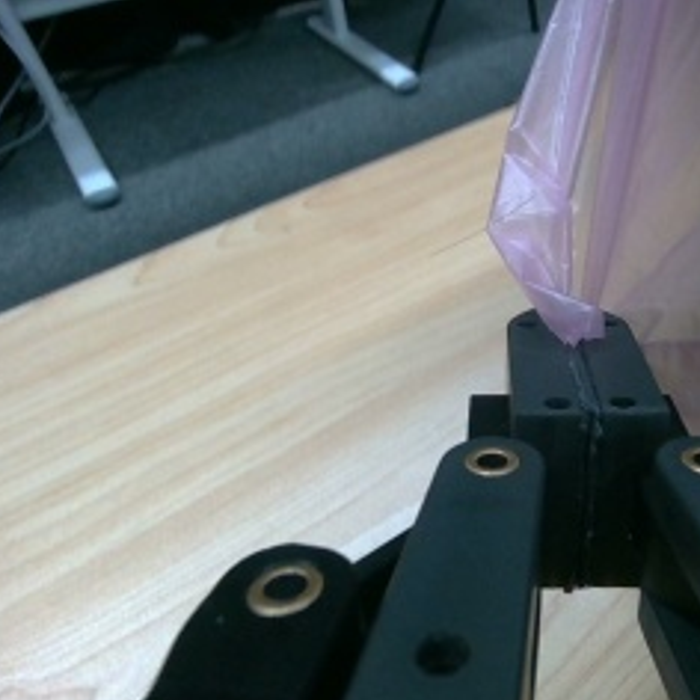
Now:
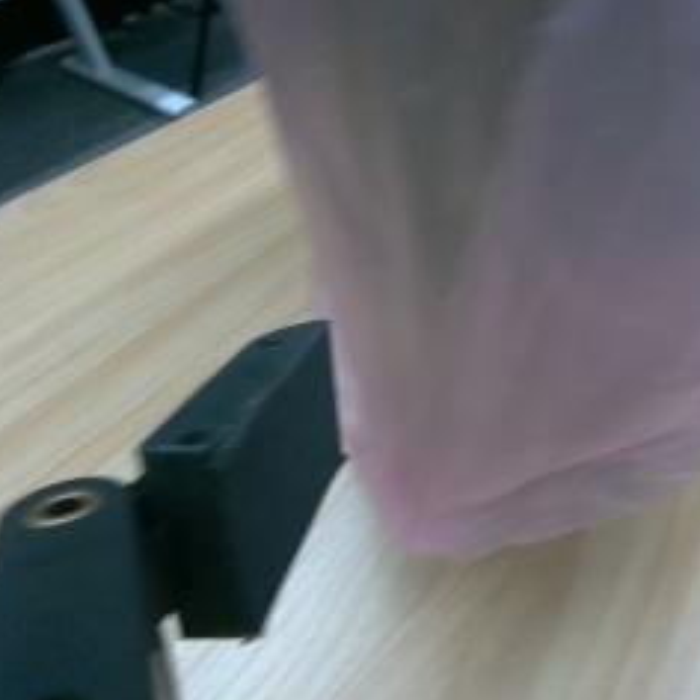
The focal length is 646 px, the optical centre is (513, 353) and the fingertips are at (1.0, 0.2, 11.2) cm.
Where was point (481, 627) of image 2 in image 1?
out of view
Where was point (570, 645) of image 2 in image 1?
out of view
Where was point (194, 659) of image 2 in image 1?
out of view
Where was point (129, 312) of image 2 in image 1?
[340, 381]
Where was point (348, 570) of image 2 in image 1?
out of view
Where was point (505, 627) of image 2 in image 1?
out of view
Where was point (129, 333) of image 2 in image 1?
[337, 409]
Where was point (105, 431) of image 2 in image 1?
[298, 534]
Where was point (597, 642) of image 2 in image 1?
out of view
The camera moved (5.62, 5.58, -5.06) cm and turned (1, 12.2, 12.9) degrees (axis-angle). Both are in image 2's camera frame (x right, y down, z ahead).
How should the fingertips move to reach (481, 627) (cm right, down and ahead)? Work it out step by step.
Same point in image 1: out of view, so can't triangulate
Depth by eye ≈ 20.5 cm
Right of the camera = (x − centre x) × depth / focal length = (481 − 513) × 20.5 / 646 = -1.0 cm
Down from the camera = (y − centre y) × depth / focal length = (627 − 353) × 20.5 / 646 = 8.7 cm
From the fingertips = (right, down, depth) − fingertips = (-1.0, 8.7, 20.5) − (1.0, 0.2, 11.2) = (-2.0, 8.5, 9.3) cm
Would the fingertips close on that exact spot? no
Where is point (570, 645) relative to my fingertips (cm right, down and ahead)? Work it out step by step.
Same point in image 1: out of view, so can't triangulate
Depth by eye ≈ 20.2 cm
Right of the camera = (x − centre x) × depth / focal length = (570 − 513) × 20.2 / 646 = 1.8 cm
Down from the camera = (y − centre y) × depth / focal length = (645 − 353) × 20.2 / 646 = 9.1 cm
From the fingertips = (right, down, depth) − fingertips = (1.8, 9.1, 20.2) − (1.0, 0.2, 11.2) = (0.8, 8.9, 9.0) cm
Would the fingertips close on that exact spot? no
